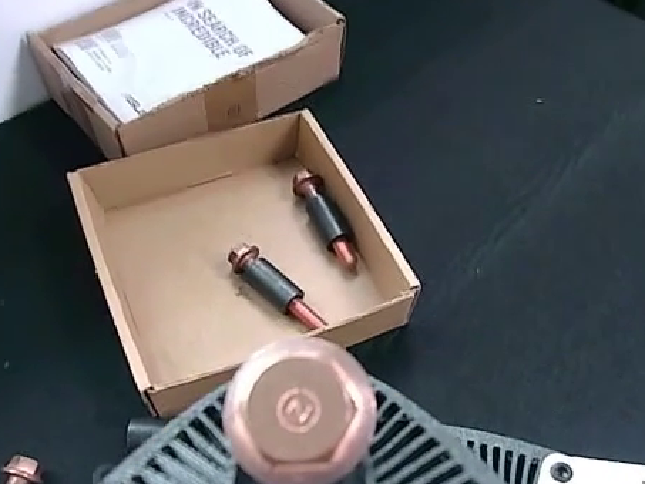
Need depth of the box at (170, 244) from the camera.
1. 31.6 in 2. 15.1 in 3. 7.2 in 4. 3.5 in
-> 2
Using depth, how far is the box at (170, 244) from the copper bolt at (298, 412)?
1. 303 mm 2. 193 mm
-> 1
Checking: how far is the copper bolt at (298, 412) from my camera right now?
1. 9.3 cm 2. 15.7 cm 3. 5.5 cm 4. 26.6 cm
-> 1
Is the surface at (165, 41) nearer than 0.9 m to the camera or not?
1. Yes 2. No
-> 1
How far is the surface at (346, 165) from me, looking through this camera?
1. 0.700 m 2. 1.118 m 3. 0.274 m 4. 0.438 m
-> 4
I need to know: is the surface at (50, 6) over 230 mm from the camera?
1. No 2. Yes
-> 2
